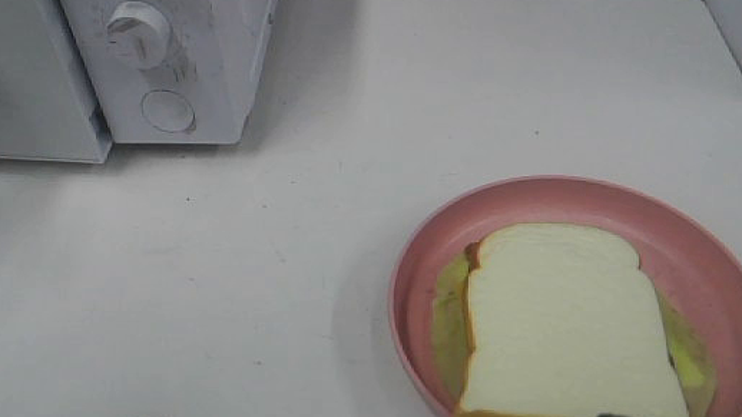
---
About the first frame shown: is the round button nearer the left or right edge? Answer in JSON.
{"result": "left"}
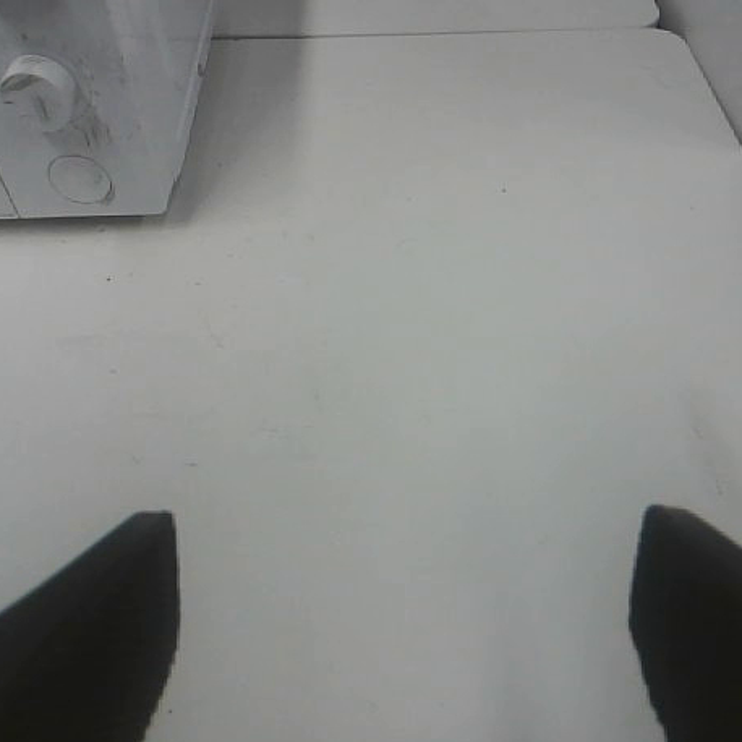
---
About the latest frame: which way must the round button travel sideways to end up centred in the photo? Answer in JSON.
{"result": "right"}
